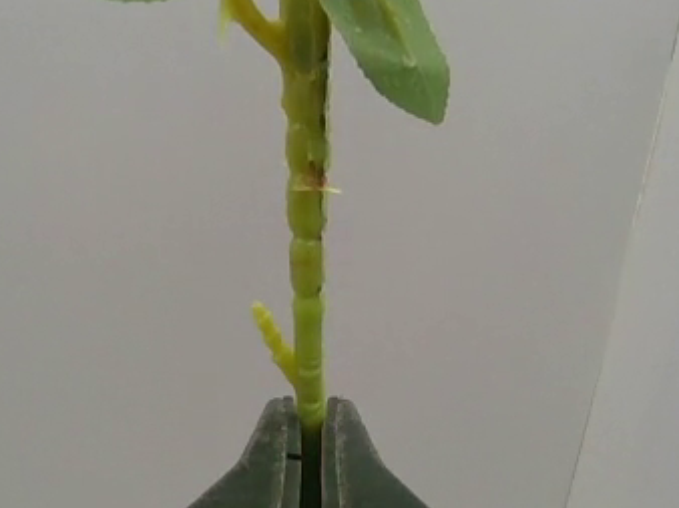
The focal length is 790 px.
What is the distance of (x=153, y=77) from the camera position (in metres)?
0.50

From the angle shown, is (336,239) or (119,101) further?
(336,239)

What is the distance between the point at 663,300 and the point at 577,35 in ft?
0.62

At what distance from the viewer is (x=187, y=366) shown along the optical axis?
0.54 m

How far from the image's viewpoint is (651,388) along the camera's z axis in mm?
532

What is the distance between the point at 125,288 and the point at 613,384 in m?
0.35

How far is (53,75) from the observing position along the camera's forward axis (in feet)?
1.62

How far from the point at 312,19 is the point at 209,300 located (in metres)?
0.43

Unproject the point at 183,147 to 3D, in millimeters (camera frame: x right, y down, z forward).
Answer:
(-100, -68, 513)

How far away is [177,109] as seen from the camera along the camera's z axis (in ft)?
1.67

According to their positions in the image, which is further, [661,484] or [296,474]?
[661,484]

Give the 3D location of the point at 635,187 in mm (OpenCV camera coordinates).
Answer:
(211, -47, 572)

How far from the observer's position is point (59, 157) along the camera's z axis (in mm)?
501

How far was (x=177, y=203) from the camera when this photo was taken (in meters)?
0.52

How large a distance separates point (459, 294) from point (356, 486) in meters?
0.47

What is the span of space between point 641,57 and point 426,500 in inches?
13.80

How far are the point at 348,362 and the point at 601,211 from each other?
0.688 feet

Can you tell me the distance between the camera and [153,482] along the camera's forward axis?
1.775 ft

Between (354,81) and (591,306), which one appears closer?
(354,81)

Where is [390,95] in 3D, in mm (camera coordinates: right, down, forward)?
(8, -23, 120)

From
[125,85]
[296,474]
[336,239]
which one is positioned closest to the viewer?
[296,474]

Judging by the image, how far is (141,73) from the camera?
501mm

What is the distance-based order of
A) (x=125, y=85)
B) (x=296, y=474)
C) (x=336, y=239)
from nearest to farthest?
(x=296, y=474)
(x=125, y=85)
(x=336, y=239)
